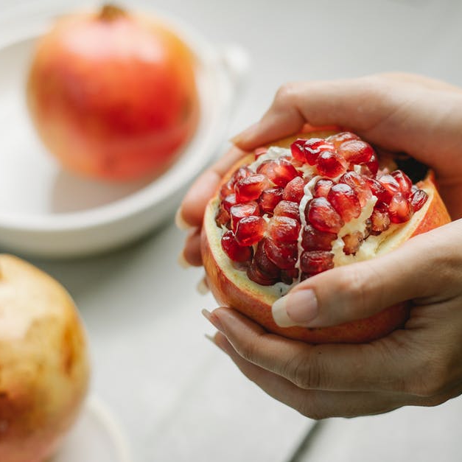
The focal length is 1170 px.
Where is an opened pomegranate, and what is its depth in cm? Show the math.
Location: (311, 225)
Opposite edges: (205, 264), (431, 178)
Span in pixels = sqrt((431 - 205)**2 + (264 - 178)**2) = 242 px
Physical span ~ 8.8 cm
Distance = focal length * physical span / span in pixels = 1170 * 8.8 / 242 = 42.5 cm
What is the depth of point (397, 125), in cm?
47.6
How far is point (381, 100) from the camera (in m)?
0.473
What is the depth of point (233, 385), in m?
0.547
